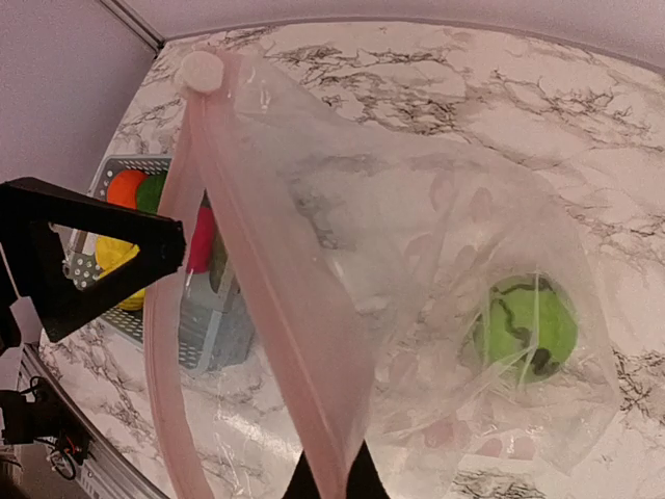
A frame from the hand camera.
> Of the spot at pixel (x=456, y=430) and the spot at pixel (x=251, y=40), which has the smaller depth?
The spot at pixel (x=456, y=430)
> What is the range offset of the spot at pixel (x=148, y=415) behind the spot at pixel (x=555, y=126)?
89 mm
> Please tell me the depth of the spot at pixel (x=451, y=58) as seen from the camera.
375 mm
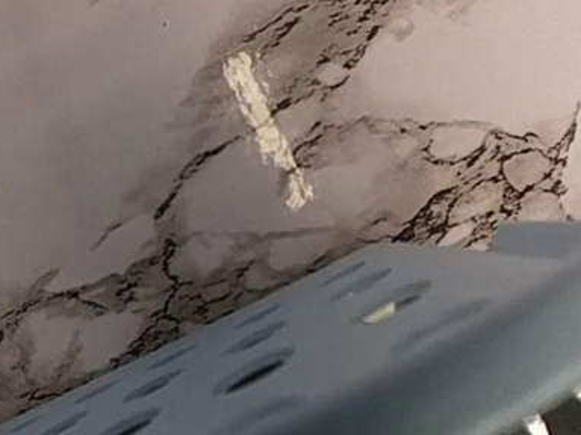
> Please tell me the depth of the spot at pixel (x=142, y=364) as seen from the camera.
92 mm
